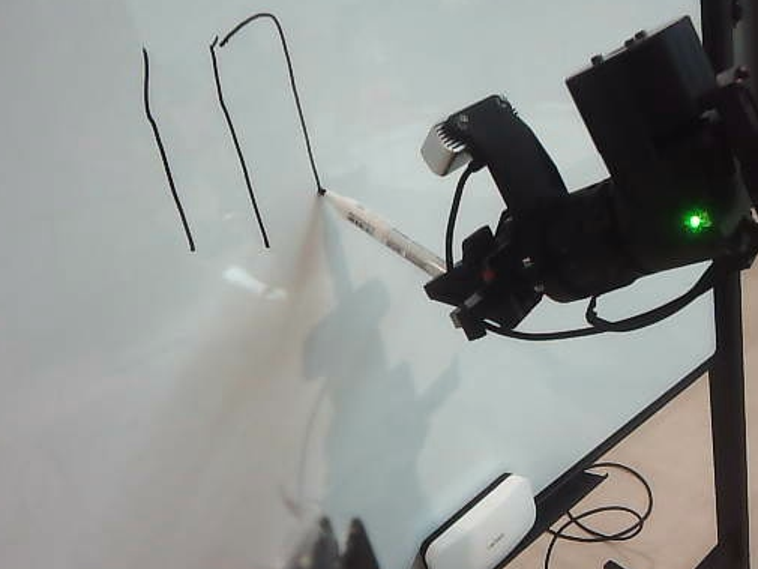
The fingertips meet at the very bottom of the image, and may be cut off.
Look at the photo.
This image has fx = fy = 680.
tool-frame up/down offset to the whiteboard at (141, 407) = 21.8 cm down
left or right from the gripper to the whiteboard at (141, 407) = left
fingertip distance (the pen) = 42.4 cm
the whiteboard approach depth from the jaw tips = 28.4 cm
